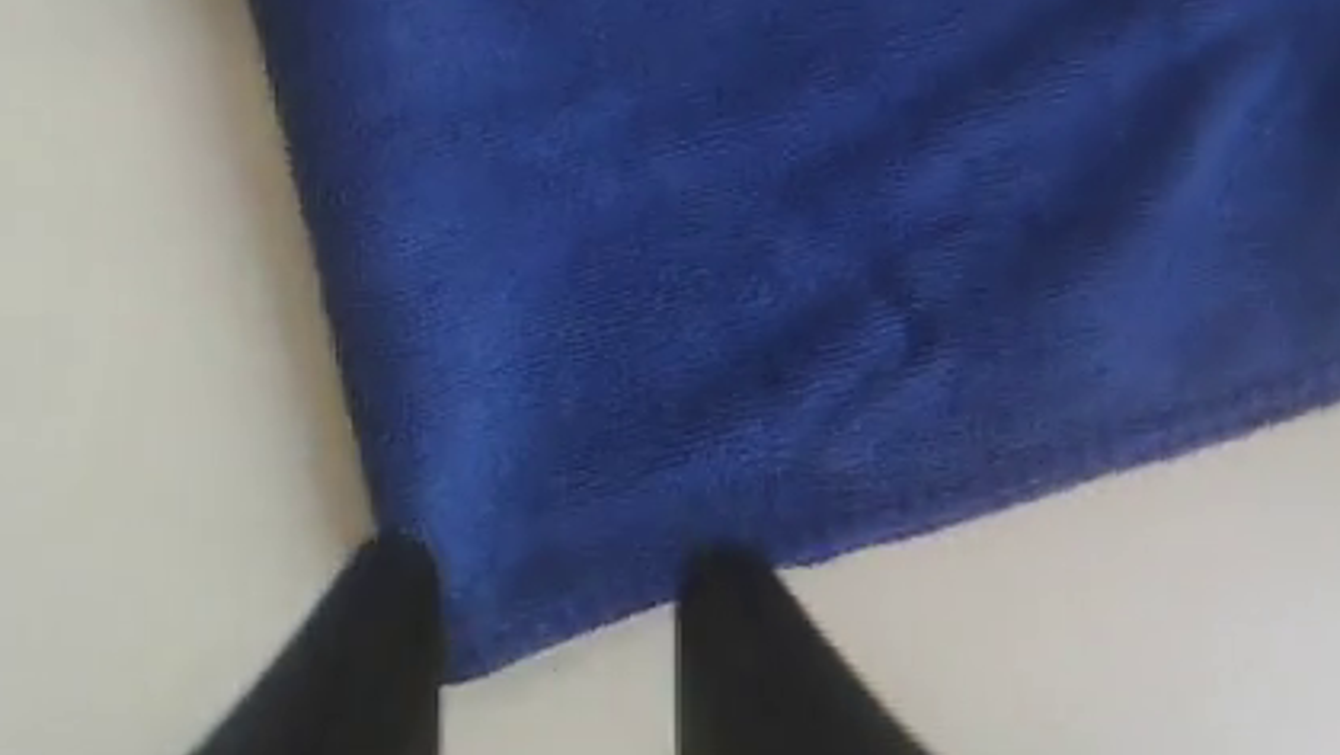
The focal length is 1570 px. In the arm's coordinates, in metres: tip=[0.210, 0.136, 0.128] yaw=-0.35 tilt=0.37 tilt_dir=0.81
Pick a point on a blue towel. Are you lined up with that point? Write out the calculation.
Blue towel: at (919, 39)
Spot straight below the gripper: (432, 468)
Gap right in the image: about 0.074 m
Gap up in the image: about 0.064 m
Image right, in the arm's axes = (cos(yaw), sin(yaw)) = (cos(-0.35), sin(-0.35)) = (0.939, -0.343)
Image up, in the arm's axes = (-sin(yaw), cos(yaw)) = (0.343, 0.939)
Move = gap right * image right + gap up * image up = 0.074 * (0.939, -0.343) + 0.064 * (0.343, 0.939) = (0.091, 0.035) m
Target = tip + move = (0.210, 0.136) + (0.091, 0.035) = (0.301, 0.171) m
Distance to move = sqrt(0.091^2 + 0.035^2) = 0.097 m
Lined up (within 0.02 m)? 0.097 >= 0.02, so no
